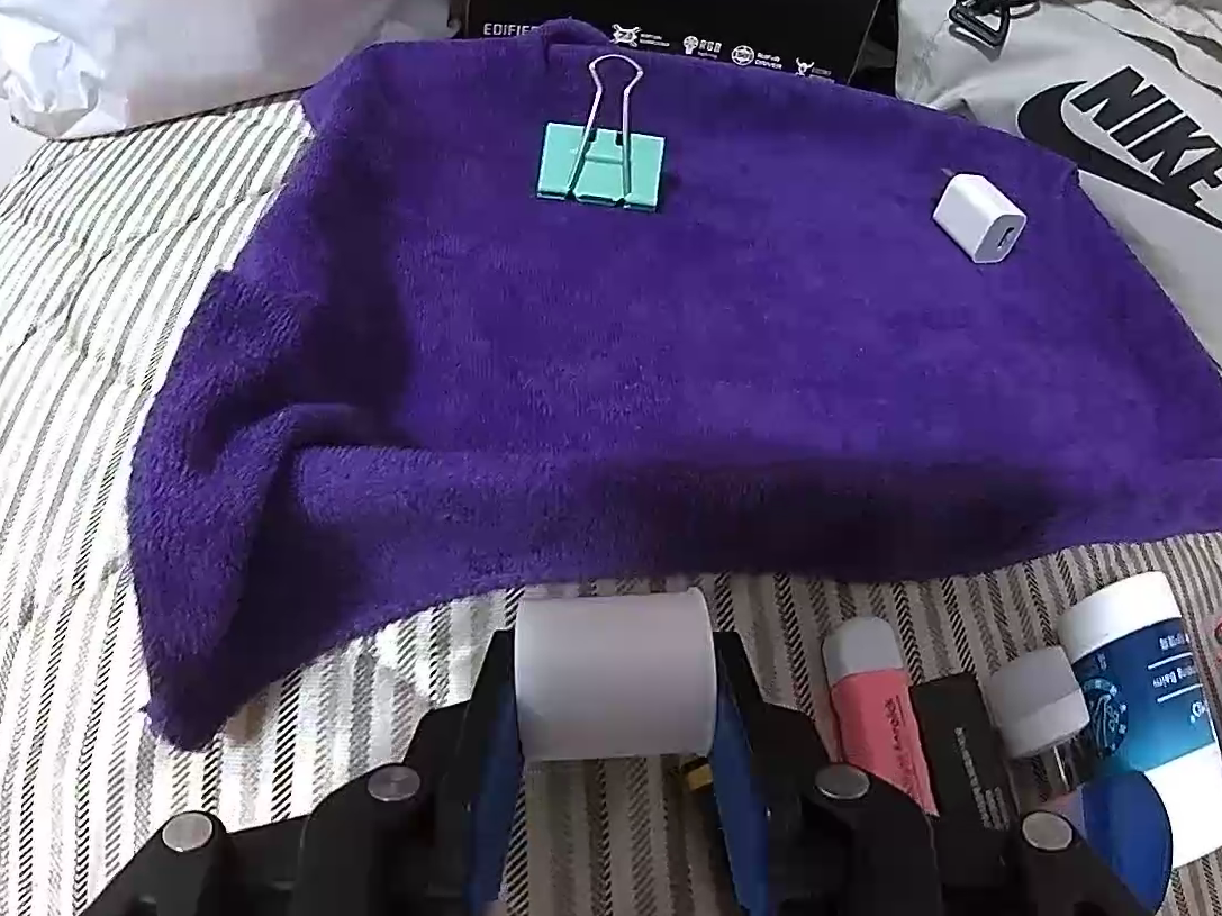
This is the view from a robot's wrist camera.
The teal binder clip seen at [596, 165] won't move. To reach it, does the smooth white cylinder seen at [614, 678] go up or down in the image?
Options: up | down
up

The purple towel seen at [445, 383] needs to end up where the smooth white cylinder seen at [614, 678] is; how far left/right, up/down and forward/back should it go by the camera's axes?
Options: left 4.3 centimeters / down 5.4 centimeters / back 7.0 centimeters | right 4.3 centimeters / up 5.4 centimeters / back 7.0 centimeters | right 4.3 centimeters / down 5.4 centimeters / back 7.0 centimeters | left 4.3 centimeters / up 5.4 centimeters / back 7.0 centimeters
right 4.3 centimeters / down 5.4 centimeters / back 7.0 centimeters

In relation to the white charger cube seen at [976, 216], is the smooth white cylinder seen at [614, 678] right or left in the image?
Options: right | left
left

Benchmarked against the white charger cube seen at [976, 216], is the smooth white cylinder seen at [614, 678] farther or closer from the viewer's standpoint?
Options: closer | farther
closer

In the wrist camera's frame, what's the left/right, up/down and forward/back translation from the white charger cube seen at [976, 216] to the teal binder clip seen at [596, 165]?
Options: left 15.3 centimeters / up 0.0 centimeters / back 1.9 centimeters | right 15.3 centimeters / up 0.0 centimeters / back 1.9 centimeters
left 15.3 centimeters / up 0.0 centimeters / back 1.9 centimeters

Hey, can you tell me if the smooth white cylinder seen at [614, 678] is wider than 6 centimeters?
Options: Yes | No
No

